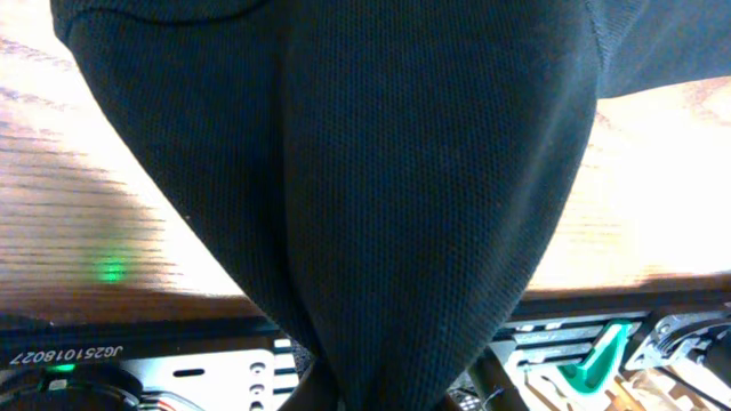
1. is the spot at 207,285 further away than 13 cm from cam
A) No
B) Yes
B) Yes
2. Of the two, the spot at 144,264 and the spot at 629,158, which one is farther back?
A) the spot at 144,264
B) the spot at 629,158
B) the spot at 629,158
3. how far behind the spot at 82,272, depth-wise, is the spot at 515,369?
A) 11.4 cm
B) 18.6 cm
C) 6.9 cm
A) 11.4 cm
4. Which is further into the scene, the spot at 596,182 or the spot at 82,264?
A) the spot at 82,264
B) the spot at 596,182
B) the spot at 596,182
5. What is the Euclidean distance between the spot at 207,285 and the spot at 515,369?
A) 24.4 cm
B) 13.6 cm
A) 24.4 cm
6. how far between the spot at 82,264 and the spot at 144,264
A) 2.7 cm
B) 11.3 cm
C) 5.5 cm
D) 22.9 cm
A) 2.7 cm
